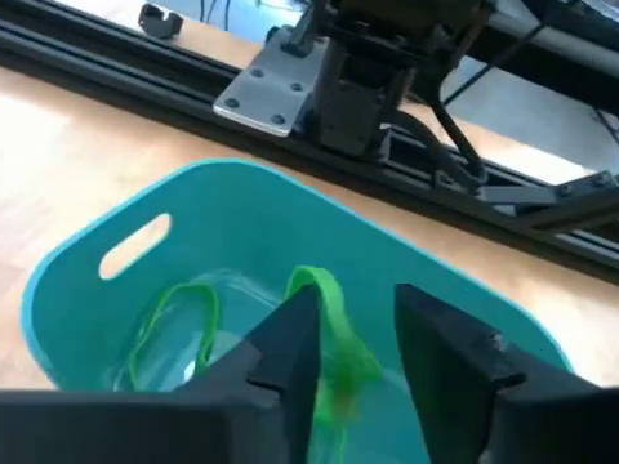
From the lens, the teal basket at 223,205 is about 171 millimetres away.
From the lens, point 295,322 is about 80 millimetres away.
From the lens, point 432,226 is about 273 millimetres away.
